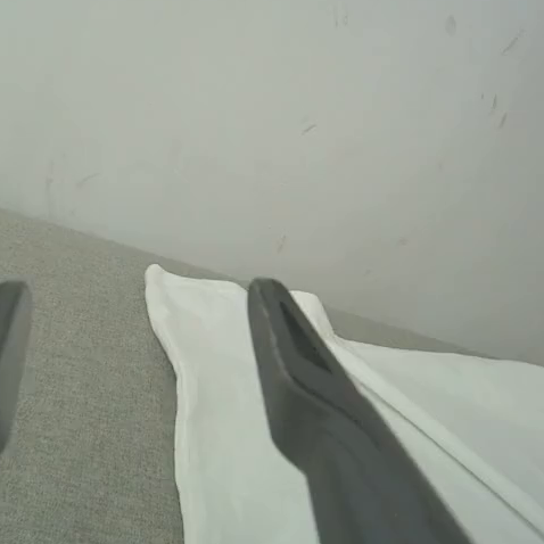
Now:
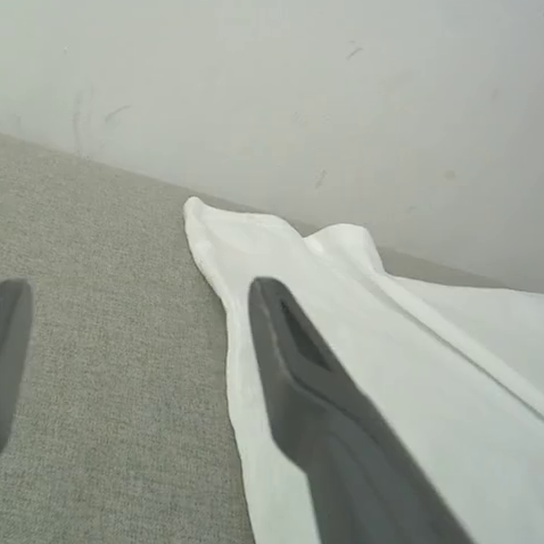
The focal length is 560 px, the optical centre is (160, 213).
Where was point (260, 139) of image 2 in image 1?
[224, 206]
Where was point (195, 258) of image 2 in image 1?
[152, 324]
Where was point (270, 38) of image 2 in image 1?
[232, 112]
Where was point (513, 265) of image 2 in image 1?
[470, 328]
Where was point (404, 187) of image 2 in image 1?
[362, 252]
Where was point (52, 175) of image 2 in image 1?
[20, 242]
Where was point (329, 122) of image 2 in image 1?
[289, 190]
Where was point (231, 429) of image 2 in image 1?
[177, 493]
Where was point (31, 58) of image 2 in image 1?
[6, 127]
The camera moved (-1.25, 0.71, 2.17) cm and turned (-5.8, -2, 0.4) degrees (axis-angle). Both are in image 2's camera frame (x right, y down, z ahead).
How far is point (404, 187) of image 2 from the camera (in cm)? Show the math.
Same point in image 1: (362, 252)
Lens distortion: small
Corrected for the turn = (362, 252) rotated by (5.8, 2, -0.4) degrees = (384, 194)
Disparity in x = 384 − 404 = -20 px
Pixels from centre = 384 − 160 = 224 px
Depth = (focal length × move right − pixels from centre × move ahead) ÷ disparity = (560 × (-1.25) − 224 × 2.17) ÷ (-20) = (-700 − 486.08) ÷ (-20) = -1186.08 ÷ (-20) = 59.3 cm
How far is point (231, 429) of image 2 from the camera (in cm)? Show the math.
Same point in image 1: (177, 493)
Lens distortion: small
Corrected for the turn = (177, 493) rotated by (5.8, 2, -0.4) degrees = (197, 426)
Disparity in x = 197 − 231 = -34 px
Pixels from centre = 197 − 160 = 37 px
Depth = (focal length × move right − pixels from centre × move ahead) ÷ disparity = (560 × (-1.25) − 37 × 2.17) ÷ (-34) = (-700 − 80.29) ÷ (-34) = -780.29 ÷ (-34) = 22.9 cm
